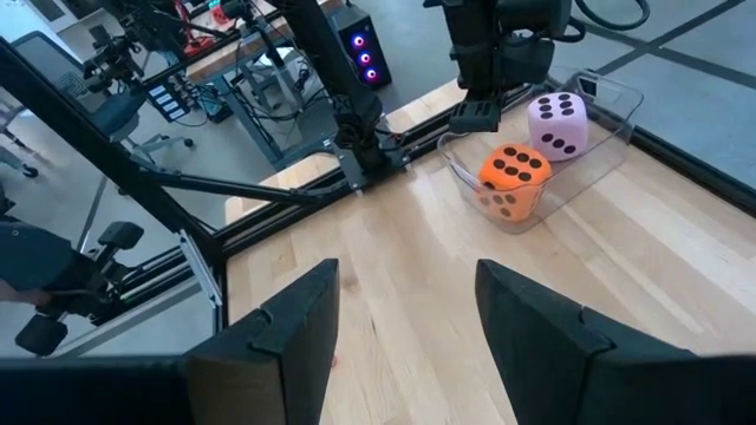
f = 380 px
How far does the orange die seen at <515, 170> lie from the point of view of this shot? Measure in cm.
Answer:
approx. 53 cm
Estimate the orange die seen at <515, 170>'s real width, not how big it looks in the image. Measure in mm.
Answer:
approx. 86 mm
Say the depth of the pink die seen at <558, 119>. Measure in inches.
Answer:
approx. 23 in
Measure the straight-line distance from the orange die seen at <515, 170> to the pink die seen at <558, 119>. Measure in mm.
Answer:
approx. 126 mm
